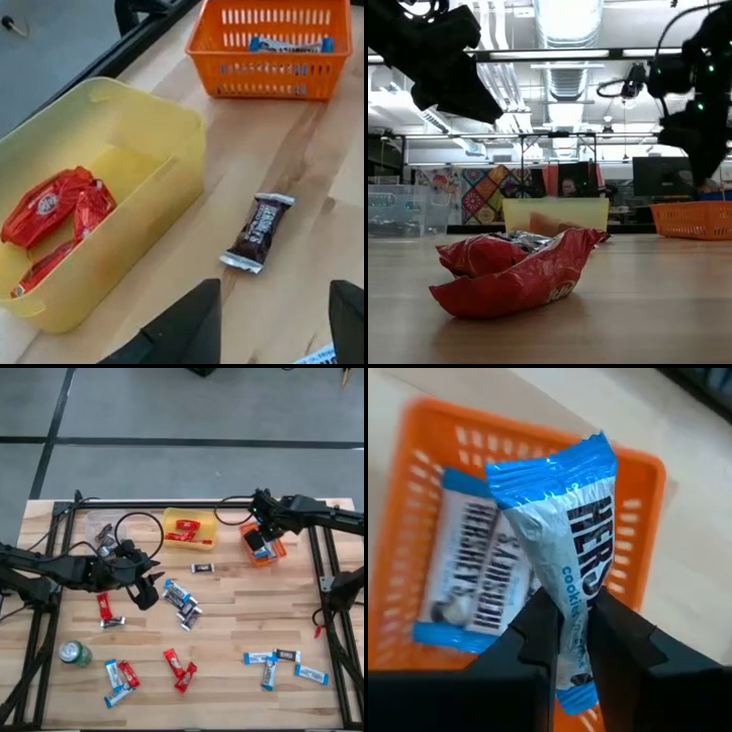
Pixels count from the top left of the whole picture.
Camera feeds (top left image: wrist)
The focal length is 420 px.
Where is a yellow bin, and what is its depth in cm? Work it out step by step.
Pixel: (146, 123)
Edge pixels: (9, 133), (142, 256)
Apparent size = √((142 - 9)² + (256 - 133)²) = 181 px
Physical size ≈ 13.8 cm
Distance = focal length × physical size / apparent size = 420 × 13.8 / 181 = 32.0 cm
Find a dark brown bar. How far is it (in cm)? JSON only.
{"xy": [257, 231], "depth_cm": 30.9}
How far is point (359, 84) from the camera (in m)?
0.429
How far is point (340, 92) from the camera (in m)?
0.424
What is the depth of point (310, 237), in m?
0.318
